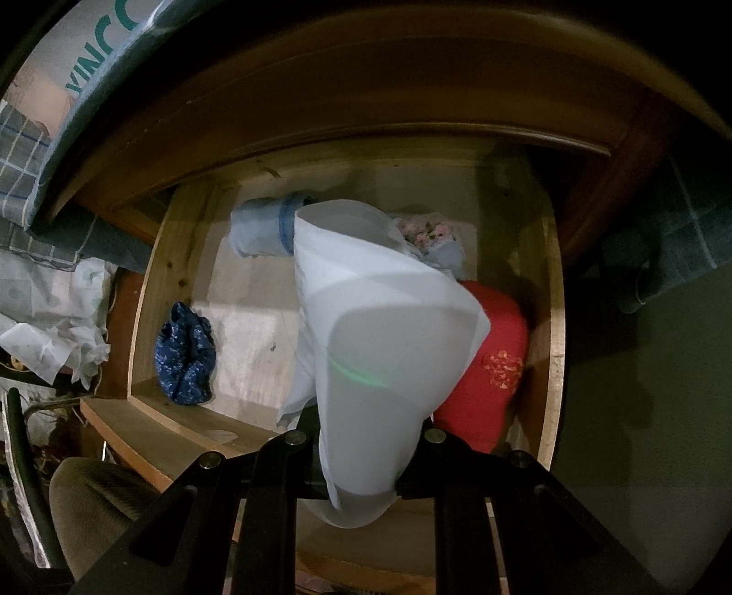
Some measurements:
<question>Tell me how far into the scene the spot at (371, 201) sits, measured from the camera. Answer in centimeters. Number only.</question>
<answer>25.6</answer>
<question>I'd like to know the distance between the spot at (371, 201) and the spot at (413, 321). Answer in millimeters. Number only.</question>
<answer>217</answer>
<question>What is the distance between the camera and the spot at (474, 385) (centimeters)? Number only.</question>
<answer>15.5</answer>
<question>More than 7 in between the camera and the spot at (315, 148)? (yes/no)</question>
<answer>Yes.</answer>
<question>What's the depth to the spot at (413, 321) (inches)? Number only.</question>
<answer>2.7</answer>
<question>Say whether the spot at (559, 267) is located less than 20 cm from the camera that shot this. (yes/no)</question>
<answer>Yes.</answer>
